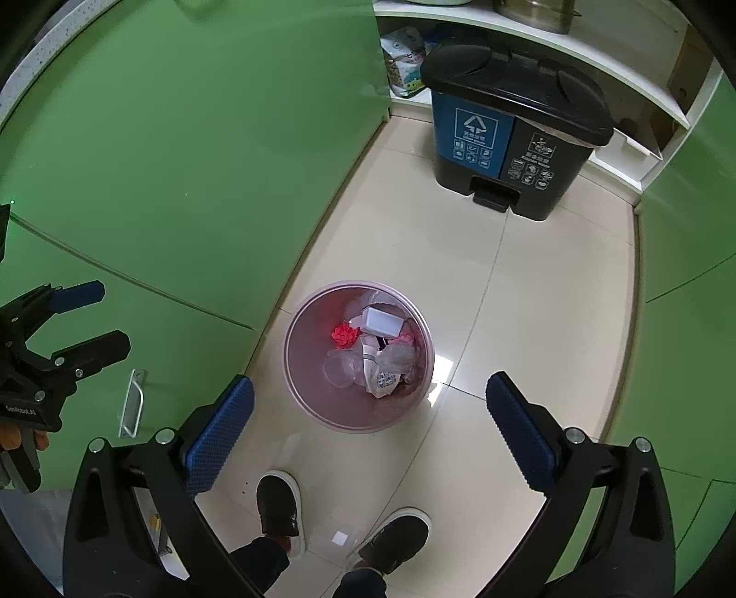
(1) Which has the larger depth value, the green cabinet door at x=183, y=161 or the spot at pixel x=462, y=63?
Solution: The spot at pixel x=462, y=63 is the more distant one.
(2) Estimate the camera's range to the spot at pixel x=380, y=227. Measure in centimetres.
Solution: The depth is 73.6 cm.
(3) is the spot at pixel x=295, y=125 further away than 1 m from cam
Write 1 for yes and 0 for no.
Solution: 0
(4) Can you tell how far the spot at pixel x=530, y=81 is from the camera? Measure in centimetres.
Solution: Roughly 35.9 cm from the viewpoint.
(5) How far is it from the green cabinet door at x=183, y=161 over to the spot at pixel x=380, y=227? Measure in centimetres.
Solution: Just about 52.5 cm.
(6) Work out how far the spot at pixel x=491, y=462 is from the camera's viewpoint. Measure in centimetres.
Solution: 52.4 cm or so.
